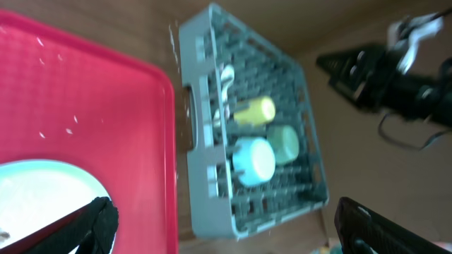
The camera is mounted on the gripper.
- Looking down from my wrist, is the red tray @ [87, 99] off to my left? Write 1 for yes and 0 for no.
- 1
